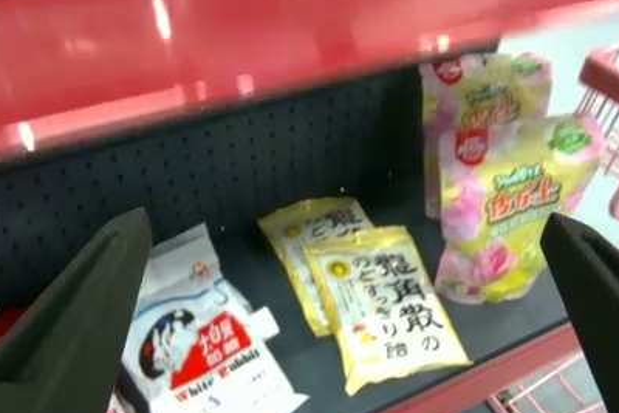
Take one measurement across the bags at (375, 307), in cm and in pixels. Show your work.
True size ≈ 12.3 cm
Endpoints: (330, 321), (434, 289)
Size in pixels = √((434 − 330)² + (321 − 289)²) = 109 px
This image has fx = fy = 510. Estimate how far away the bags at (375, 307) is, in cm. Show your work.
Depth = focal length × true size ÷ size in pixels = 510 × 12.3 ÷ 109 = 57.6 cm
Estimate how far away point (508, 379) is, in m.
0.557
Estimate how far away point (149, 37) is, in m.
0.146
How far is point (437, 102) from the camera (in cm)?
58.7
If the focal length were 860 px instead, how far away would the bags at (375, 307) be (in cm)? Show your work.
Depth = focal length × true size ÷ size in pixels = 860 × 12.3 ÷ 109 = 97.0 cm
